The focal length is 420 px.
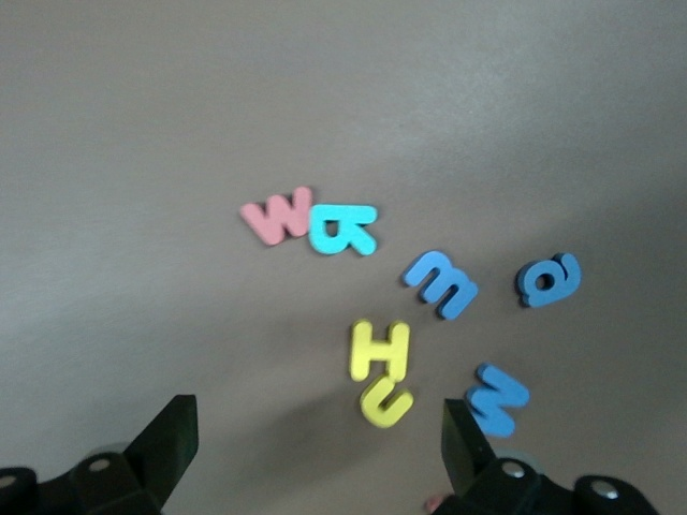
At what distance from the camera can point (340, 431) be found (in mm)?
231

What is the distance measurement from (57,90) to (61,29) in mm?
29

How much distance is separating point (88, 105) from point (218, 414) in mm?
172

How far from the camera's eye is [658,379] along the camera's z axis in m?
0.243

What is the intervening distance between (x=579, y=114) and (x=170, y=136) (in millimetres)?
217

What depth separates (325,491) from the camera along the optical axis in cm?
23.4

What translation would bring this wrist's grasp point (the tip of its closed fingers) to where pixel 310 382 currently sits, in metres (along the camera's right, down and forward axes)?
(-0.009, 0.004, 0.063)

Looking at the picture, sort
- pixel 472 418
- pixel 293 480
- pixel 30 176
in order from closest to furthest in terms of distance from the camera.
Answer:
pixel 472 418, pixel 30 176, pixel 293 480

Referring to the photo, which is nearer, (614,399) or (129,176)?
(129,176)

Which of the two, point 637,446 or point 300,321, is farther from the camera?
point 637,446

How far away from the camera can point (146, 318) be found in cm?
21.6

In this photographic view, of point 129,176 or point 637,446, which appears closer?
point 129,176

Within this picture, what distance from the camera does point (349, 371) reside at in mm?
229

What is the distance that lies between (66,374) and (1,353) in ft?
0.108

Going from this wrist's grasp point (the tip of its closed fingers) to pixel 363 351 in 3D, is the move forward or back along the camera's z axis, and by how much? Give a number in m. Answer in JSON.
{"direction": "forward", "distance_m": 0.057}

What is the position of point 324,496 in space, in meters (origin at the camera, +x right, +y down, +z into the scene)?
(-0.013, 0.133, 0.234)

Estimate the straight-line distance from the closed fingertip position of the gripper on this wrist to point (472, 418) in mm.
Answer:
61

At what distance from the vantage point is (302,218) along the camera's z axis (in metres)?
0.211

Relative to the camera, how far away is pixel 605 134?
0.744ft

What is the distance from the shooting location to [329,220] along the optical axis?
213mm

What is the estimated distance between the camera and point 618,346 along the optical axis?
239mm

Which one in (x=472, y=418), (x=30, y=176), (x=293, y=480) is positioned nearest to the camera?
(x=472, y=418)

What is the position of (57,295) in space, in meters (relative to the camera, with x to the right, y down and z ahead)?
(-0.148, 0.017, 0.211)

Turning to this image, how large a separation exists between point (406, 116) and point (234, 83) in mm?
89

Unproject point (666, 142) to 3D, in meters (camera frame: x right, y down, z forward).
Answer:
(0.178, -0.067, 0.230)

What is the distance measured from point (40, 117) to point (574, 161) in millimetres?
277

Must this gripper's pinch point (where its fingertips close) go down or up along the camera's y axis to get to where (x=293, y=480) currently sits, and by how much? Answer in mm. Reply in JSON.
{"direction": "down", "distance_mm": 60}
